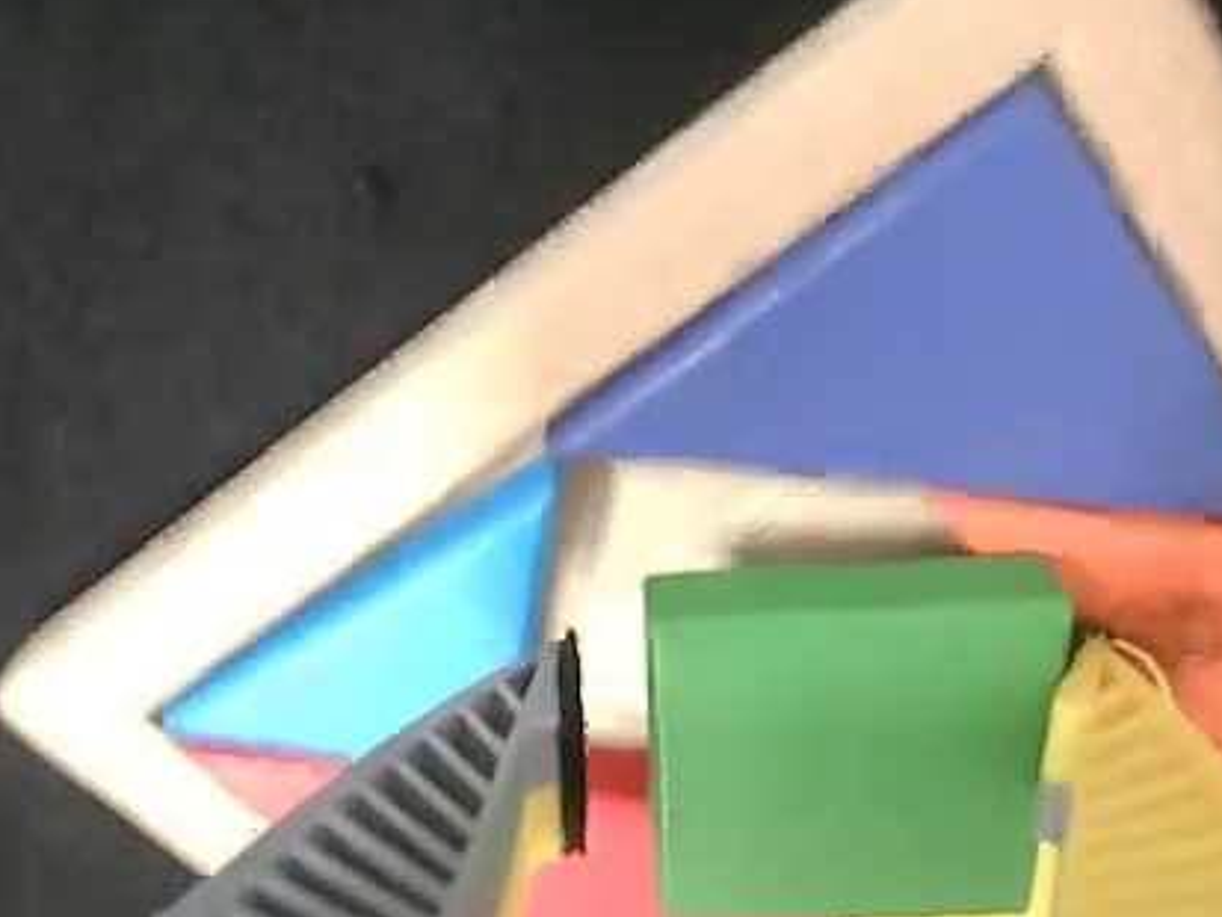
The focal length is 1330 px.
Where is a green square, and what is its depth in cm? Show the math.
Position in the image: (850, 717)
Opposite edges: (653, 749), (1046, 731)
Span in pixels = sqrt((1046 - 653)^2 + (749 - 731)^2) = 393 px
Real span ≈ 3.6 cm
Distance = focal length * real span / span in pixels = 1330 * 3.6 / 393 = 12.2 cm
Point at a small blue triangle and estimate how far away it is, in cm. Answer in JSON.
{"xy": [436, 613], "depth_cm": 12.2}
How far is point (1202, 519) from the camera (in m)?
0.122
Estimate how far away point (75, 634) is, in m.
0.127
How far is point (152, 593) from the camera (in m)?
0.123
